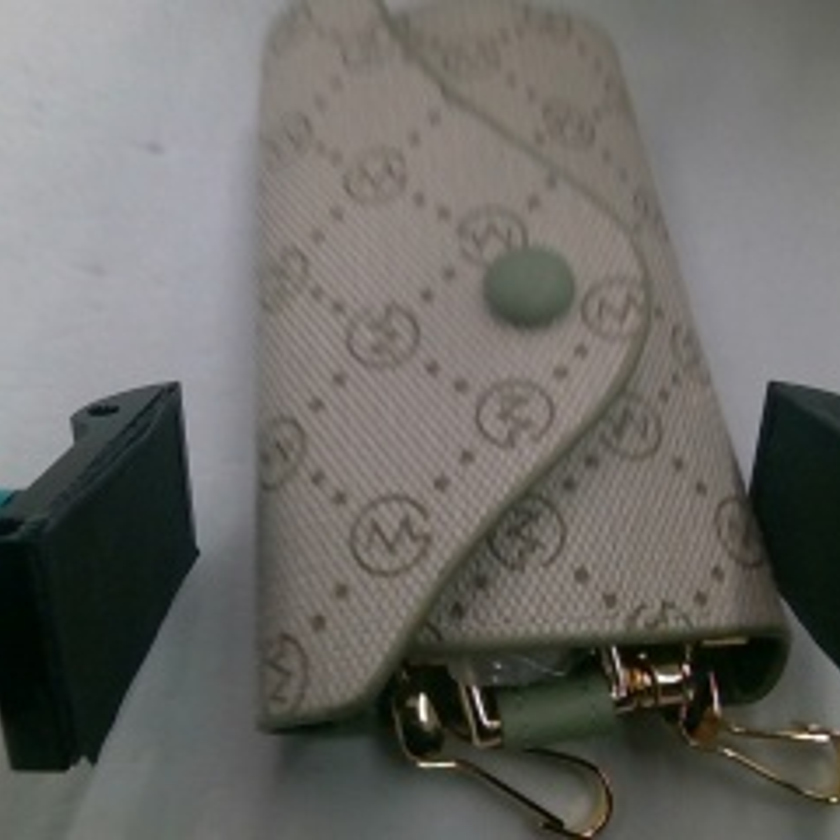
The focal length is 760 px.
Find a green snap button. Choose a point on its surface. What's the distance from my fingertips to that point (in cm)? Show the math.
Where the fingertips would meet: at (471, 463), depth ~ 11.2 cm
Green snap button: at (526, 285), depth ~ 10.9 cm
Forward = object depth - fingertip depth = 10.9 - 11.2 = -0.3 cm
Right of the fingertips ~ 0.8 cm
Down from the fingertips ~ -2.6 cm
Distance = sqrt(forward**2 + right**2 + down**2) = sqrt((-0.3)**2 + 0.8**2 + (-2.6)**2) = 2.7 cm
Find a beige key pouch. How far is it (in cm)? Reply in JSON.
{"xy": [484, 369], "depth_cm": 10.5}
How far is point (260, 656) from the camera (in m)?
0.092
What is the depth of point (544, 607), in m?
0.093
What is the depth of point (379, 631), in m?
0.089
